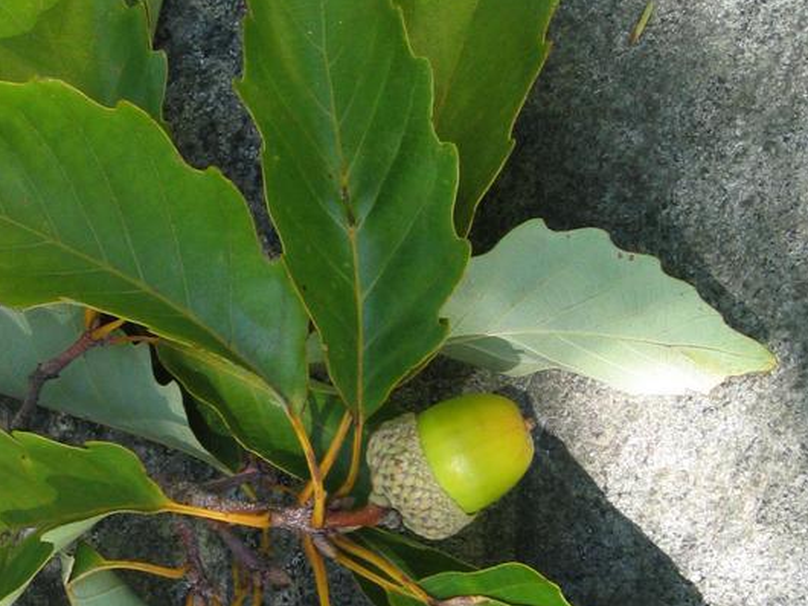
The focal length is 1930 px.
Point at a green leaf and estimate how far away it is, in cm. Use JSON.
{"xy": [351, 156], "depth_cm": 32.9}
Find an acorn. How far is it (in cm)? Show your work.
Pixel: (448, 461)
Endpoints: (369, 498), (529, 423)
Apparent size = sqrt((529 - 369)^2 + (498 - 423)^2) = 177 px
Actual size: about 3.1 cm
Depth = focal length * actual size / apparent size = 1930 * 3.1 / 177 = 33.8 cm
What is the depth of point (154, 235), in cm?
33.1
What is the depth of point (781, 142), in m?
0.366
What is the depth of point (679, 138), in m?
0.371
